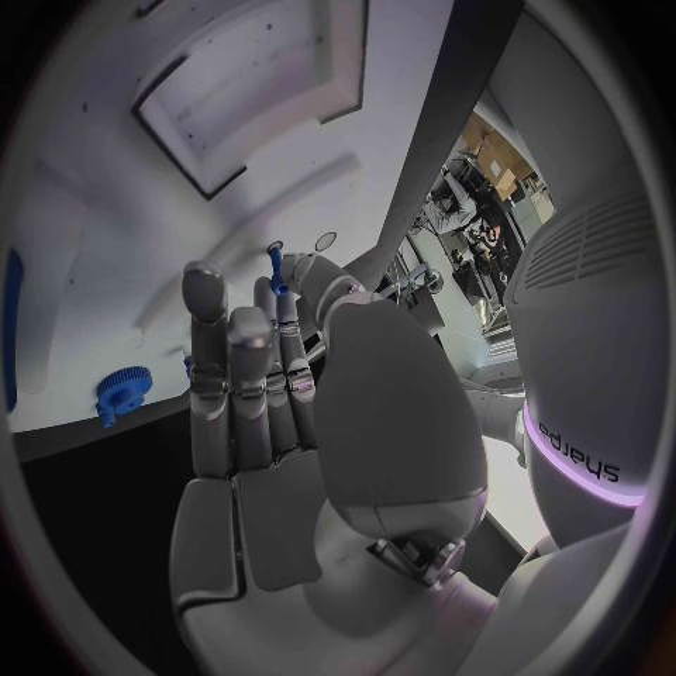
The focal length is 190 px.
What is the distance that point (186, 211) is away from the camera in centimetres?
6.6

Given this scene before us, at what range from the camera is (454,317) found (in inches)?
123.00

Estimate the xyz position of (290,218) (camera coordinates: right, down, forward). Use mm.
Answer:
(-28, -60, 110)

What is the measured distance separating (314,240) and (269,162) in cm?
7.5

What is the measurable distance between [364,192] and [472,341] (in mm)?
4118

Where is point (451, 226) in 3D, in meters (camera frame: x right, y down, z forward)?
(1.388, -1.046, 1.851)

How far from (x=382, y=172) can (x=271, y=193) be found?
0.090 m

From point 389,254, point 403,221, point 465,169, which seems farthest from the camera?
point 465,169

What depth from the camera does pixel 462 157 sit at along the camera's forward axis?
1.597 metres

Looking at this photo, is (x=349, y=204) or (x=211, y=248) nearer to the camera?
(x=211, y=248)

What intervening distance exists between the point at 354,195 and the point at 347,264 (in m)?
0.135

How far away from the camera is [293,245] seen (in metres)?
0.137

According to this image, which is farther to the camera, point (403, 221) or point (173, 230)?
point (403, 221)

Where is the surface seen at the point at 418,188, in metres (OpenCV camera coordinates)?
(0.100, -0.140, 0.185)

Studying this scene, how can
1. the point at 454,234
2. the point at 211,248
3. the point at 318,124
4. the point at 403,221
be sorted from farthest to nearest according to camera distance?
the point at 454,234
the point at 403,221
the point at 211,248
the point at 318,124

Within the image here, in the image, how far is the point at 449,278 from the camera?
9.499ft

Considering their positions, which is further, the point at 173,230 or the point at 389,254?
the point at 389,254

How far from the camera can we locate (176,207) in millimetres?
60

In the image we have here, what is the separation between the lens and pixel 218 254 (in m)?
0.100

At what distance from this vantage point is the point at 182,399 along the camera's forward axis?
0.285 m

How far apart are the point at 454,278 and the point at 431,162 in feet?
11.199

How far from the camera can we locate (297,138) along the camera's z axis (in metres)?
0.071
